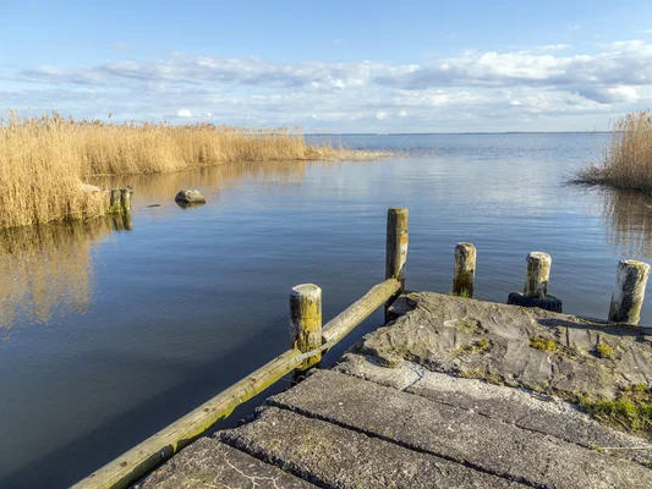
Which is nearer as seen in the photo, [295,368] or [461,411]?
[461,411]

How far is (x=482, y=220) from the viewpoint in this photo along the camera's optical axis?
13616mm

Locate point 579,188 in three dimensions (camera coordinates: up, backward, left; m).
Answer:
(2.45, -20.11, -11.16)

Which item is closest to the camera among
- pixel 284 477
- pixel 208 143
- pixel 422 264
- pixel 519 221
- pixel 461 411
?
pixel 284 477

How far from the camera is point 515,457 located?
9.87 ft

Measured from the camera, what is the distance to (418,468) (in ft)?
9.59

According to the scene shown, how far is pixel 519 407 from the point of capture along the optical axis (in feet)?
12.0

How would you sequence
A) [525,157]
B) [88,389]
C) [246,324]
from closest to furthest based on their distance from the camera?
[88,389] → [246,324] → [525,157]

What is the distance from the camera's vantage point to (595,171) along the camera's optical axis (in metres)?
21.5

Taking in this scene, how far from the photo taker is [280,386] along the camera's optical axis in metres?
5.17

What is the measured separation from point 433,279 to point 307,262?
2.70 meters

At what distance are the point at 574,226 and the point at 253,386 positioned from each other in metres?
11.8

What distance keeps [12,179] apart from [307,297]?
10401 millimetres

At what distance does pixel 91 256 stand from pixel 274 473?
352 inches

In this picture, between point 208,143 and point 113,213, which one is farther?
point 208,143

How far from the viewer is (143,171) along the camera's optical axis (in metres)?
24.5

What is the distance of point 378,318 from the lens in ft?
23.4

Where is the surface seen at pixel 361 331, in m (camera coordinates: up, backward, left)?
(-1.27, -6.69, -0.52)

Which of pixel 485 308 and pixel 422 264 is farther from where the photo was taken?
pixel 422 264

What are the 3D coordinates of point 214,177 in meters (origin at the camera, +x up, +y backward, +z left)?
(3.44, -24.04, 5.75)

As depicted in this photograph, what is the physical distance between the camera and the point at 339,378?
13.6 ft

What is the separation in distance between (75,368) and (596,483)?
5.43 m

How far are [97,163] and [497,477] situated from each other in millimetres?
23820
